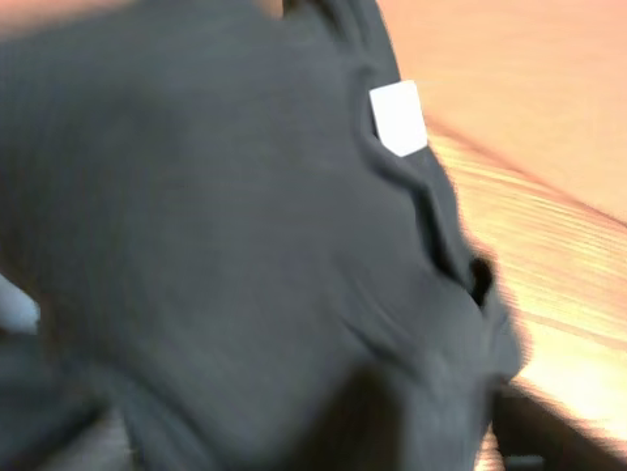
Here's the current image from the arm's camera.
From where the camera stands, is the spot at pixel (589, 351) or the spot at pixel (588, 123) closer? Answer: the spot at pixel (588, 123)
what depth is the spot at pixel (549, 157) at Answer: 44.8cm
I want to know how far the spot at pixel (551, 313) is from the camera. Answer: 47.8cm
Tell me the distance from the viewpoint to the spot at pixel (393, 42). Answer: 34.8cm
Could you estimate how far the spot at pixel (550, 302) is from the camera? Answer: 48.1cm
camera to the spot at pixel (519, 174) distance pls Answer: 49.7cm
